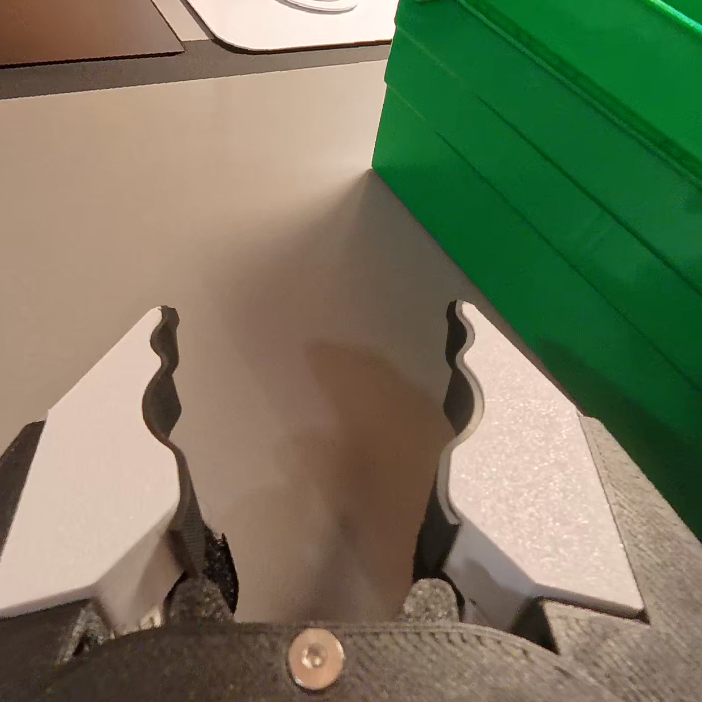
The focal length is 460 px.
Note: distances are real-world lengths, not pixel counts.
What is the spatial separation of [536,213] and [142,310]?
0.171 meters

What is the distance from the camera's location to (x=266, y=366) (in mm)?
191

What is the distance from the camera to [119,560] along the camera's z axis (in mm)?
61

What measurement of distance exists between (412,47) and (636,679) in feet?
0.788

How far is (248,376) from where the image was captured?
18.7cm

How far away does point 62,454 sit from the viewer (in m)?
0.077

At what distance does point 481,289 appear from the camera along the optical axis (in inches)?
9.42

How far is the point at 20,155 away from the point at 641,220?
0.280 metres

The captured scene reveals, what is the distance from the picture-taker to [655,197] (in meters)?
0.156

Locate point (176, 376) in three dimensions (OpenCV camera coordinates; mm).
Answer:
(-72, 10, 178)

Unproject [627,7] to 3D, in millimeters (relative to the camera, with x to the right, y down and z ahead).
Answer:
(80, -101, 143)

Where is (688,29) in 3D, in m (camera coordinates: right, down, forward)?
(0.091, -0.088, 0.133)

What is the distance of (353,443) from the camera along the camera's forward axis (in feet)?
0.598

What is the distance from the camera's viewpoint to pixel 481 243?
0.227m

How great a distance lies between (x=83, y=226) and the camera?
0.675ft
